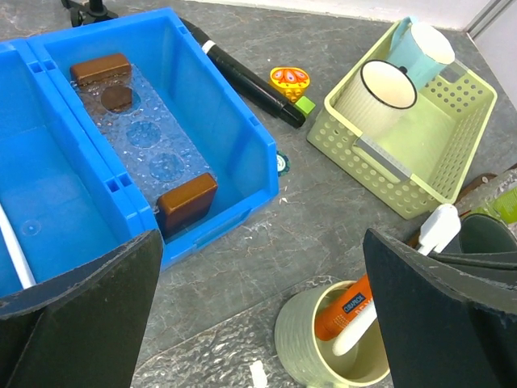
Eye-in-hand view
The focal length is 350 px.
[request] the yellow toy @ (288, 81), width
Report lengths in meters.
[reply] 0.055 m
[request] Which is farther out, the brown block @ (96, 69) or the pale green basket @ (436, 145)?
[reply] The pale green basket
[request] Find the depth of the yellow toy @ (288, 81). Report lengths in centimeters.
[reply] 51.2 cm
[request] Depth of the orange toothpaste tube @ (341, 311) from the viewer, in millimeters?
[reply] 334 mm
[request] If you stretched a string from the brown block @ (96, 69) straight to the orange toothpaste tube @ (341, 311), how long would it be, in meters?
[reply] 0.348 m
